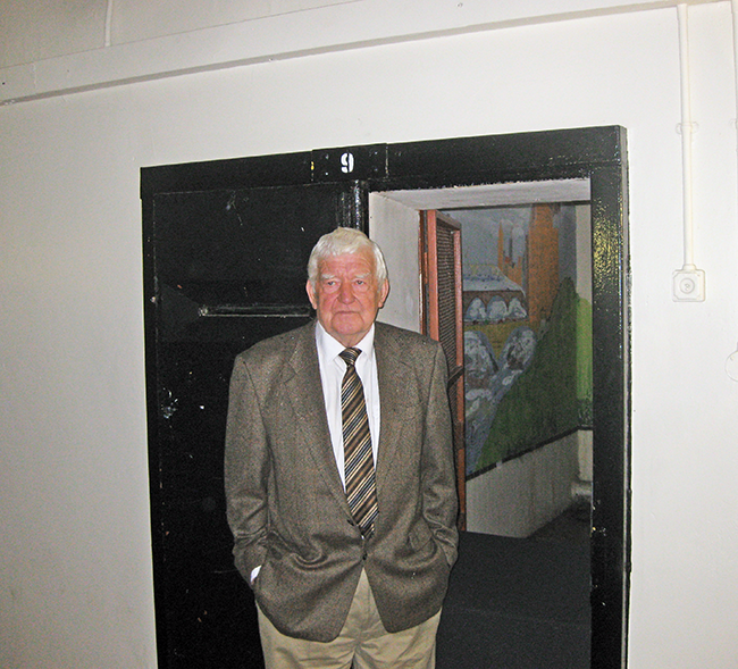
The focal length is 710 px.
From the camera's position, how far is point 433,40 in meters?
2.33

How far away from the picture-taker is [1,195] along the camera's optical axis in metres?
3.12

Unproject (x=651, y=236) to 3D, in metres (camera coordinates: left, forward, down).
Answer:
(-0.83, 2.08, -0.29)

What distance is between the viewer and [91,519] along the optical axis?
297 cm

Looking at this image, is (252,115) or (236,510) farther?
(252,115)

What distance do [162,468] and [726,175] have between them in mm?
2182

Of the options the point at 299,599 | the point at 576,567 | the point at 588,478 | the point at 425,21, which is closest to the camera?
the point at 299,599

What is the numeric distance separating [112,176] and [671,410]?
224cm

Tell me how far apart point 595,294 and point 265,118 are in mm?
1335

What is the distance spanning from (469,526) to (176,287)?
9.48ft

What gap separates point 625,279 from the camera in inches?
82.4

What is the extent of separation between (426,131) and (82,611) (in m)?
2.42

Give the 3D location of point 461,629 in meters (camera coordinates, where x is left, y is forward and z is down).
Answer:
(-0.34, 2.63, 1.09)

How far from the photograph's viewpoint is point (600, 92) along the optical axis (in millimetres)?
2127

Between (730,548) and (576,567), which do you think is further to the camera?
(576,567)

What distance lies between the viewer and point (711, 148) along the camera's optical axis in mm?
2008

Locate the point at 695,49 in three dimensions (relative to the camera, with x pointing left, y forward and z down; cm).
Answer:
(-93, 202, -81)

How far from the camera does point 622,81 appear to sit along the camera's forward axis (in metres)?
2.10

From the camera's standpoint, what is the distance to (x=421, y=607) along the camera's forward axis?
6.44 feet

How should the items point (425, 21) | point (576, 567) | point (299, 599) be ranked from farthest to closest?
1. point (576, 567)
2. point (425, 21)
3. point (299, 599)

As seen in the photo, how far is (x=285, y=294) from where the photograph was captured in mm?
2516

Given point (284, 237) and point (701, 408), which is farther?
point (284, 237)

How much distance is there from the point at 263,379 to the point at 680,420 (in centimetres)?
122
